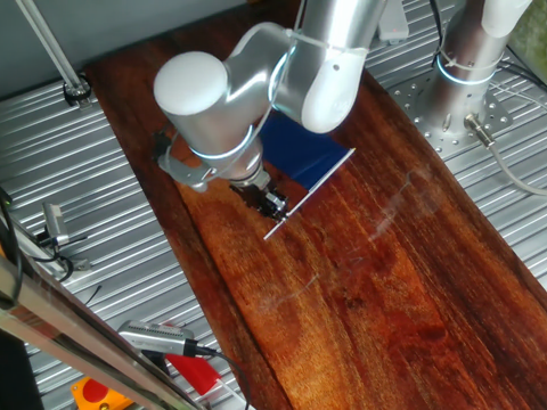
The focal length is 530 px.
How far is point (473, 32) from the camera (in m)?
0.968
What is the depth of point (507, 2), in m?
0.882
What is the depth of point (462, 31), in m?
0.986
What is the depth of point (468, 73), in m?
1.052
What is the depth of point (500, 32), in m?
0.959
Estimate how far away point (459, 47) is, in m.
1.012
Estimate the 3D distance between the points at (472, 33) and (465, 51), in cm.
4.5
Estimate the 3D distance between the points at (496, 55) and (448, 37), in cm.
9.9
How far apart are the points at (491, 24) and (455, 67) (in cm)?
13.8
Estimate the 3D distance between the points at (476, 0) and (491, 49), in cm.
11.9
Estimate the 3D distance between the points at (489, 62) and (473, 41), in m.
0.067
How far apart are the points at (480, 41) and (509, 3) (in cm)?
9.9
